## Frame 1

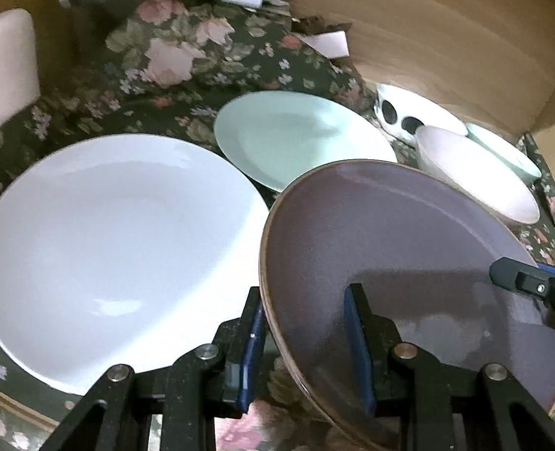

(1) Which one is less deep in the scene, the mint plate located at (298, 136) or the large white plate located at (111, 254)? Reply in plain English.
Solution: The large white plate, by the look of it.
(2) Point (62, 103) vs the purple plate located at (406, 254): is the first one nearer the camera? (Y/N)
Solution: N
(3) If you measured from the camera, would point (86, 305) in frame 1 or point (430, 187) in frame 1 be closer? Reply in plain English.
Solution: Should be point (86, 305) in frame 1.
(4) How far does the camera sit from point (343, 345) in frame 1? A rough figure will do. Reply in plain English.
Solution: About 12 centimetres.
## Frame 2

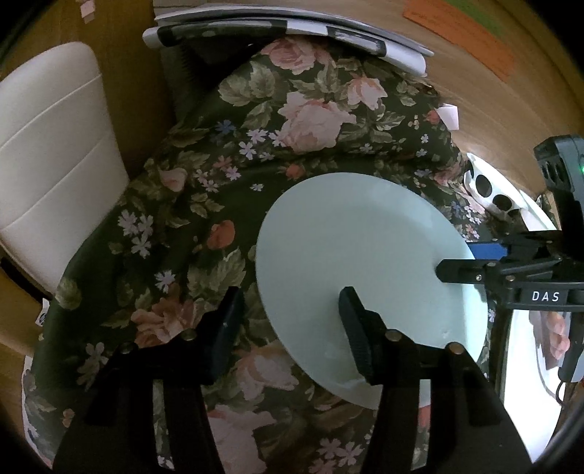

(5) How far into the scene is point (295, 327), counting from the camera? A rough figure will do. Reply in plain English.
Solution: Estimated at 10 centimetres.
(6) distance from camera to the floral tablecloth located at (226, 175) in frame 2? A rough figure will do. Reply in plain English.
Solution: 18 centimetres from the camera.
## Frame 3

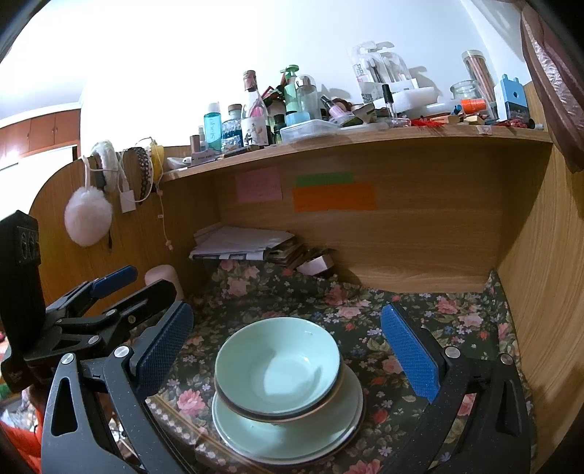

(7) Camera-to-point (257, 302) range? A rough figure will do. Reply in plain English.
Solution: It's roughly 54 centimetres from the lens.
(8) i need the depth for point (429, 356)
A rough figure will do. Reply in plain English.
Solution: The depth is 6 centimetres.
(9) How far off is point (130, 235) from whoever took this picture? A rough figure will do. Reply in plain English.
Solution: I'd estimate 43 centimetres.
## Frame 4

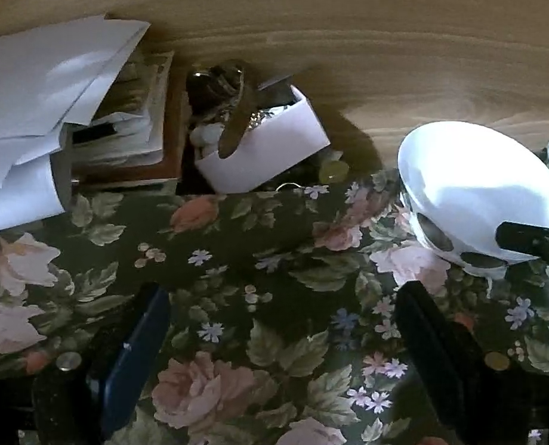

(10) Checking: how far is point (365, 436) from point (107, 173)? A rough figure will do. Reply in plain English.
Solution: Estimated: 19 centimetres.
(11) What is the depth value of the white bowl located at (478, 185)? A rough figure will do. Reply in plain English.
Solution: Maybe 28 centimetres.
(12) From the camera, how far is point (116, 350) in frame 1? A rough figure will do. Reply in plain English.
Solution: 13 centimetres or so.
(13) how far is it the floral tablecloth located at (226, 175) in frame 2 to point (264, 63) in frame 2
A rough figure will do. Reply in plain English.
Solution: 10 centimetres
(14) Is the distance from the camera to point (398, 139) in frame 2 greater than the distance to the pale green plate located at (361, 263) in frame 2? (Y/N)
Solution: Y
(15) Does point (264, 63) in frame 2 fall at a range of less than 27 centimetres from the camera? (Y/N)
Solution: Y
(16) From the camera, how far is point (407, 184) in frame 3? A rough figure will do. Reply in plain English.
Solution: Close to 43 centimetres.
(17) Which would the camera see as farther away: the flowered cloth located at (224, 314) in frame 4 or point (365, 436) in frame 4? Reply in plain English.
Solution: The farther one is the flowered cloth located at (224, 314) in frame 4.
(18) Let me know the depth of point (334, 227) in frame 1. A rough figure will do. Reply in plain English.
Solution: That's 16 centimetres.
